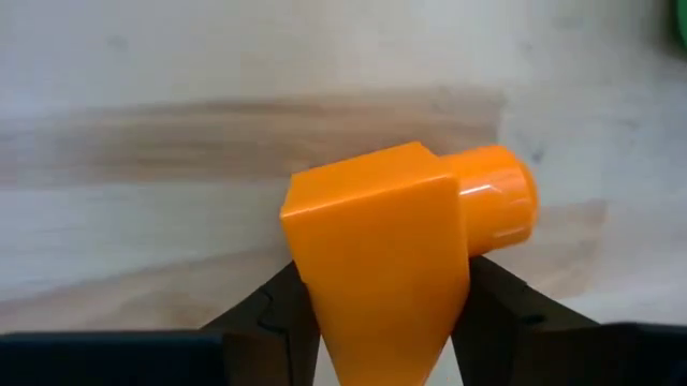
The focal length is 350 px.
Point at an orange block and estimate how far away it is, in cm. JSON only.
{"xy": [384, 223], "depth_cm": 6.9}
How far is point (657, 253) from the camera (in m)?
0.141
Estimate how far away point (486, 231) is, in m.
0.079
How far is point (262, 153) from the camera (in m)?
0.094
